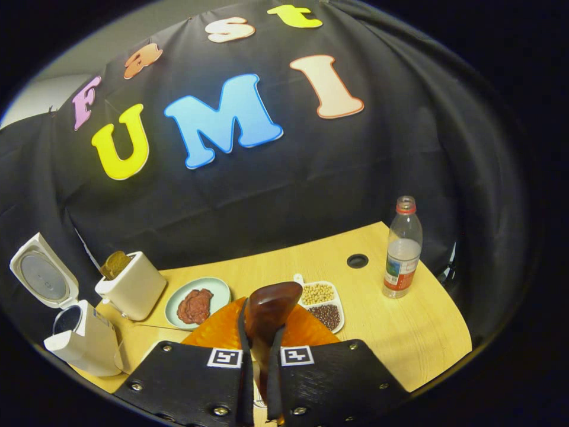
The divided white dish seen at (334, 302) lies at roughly 32.9 centimetres from the camera.
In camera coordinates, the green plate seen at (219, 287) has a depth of 45.0 centimetres.
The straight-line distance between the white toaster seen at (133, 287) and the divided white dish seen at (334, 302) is 53.0 centimetres.
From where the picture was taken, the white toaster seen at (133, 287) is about 37.1 centimetres away.
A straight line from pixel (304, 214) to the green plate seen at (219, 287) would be 36.8 centimetres long.
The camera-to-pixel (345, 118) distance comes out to 50.6 centimetres.
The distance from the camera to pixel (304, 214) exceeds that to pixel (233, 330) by 53.9 centimetres.
